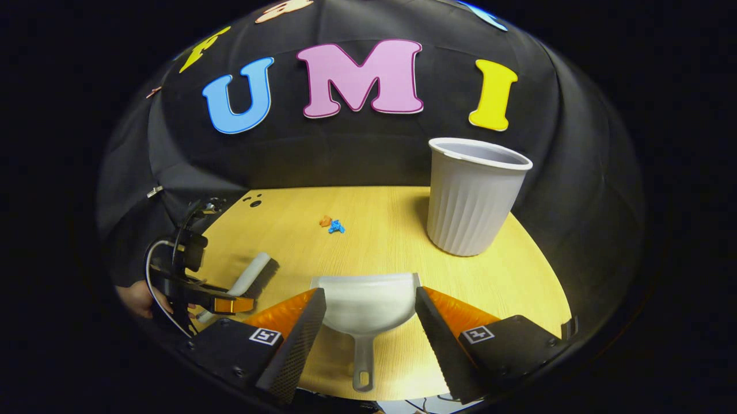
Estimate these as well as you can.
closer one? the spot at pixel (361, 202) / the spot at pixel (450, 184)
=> Weighing the spot at pixel (361, 202) against the spot at pixel (450, 184) for camera distance, the nearer is the spot at pixel (450, 184).
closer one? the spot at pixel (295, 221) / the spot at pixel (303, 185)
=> Weighing the spot at pixel (295, 221) against the spot at pixel (303, 185) for camera distance, the nearer is the spot at pixel (295, 221).
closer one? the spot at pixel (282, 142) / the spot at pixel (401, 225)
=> Weighing the spot at pixel (282, 142) against the spot at pixel (401, 225) for camera distance, the nearer is the spot at pixel (401, 225).
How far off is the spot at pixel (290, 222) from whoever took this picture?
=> The range from the camera to the spot at pixel (290, 222) is 536 mm.
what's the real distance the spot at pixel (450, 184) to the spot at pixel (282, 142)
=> The distance of the spot at pixel (450, 184) from the spot at pixel (282, 142) is about 586 mm.
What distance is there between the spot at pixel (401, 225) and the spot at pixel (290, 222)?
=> Measured point to point, the spot at pixel (401, 225) and the spot at pixel (290, 222) are 334 mm apart.
